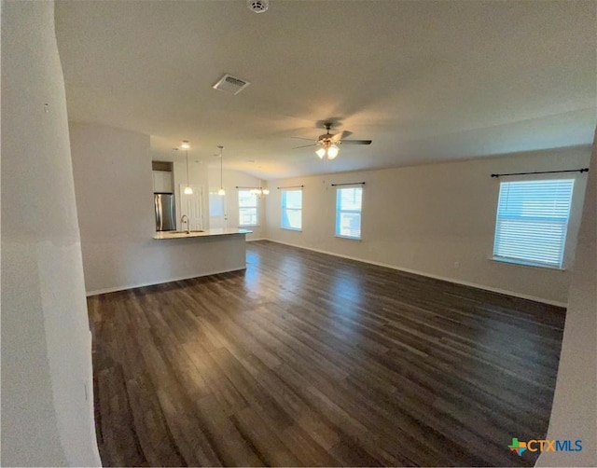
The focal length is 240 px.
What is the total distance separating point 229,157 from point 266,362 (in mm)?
5152

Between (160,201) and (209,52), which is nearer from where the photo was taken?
(209,52)

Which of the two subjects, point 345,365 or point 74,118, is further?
point 74,118

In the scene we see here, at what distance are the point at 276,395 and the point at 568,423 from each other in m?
1.73

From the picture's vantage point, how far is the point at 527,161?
3.97 meters

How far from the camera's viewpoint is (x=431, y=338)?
2.80m

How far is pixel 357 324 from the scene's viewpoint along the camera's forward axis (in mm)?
3111

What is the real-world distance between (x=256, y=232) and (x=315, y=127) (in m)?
6.73

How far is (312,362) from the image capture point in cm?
236

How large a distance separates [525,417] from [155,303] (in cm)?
423

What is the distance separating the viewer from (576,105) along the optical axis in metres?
2.50

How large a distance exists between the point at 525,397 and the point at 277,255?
18.6 feet

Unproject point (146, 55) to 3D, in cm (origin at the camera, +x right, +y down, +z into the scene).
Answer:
(-113, -133, 181)

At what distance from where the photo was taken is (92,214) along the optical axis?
12.4 feet

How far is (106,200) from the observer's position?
12.7 ft

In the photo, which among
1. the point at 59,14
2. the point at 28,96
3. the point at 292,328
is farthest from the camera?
the point at 292,328

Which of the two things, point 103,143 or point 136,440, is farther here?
point 103,143

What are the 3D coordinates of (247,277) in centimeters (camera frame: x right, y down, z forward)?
(-105, 90, 503)

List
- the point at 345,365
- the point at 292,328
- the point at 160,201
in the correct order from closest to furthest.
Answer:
1. the point at 345,365
2. the point at 292,328
3. the point at 160,201

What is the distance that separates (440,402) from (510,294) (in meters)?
3.46

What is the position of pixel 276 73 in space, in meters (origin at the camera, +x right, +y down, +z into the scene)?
(-0.18, -1.35, 2.04)

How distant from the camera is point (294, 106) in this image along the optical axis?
9.00ft

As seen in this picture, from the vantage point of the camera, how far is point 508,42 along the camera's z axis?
159cm
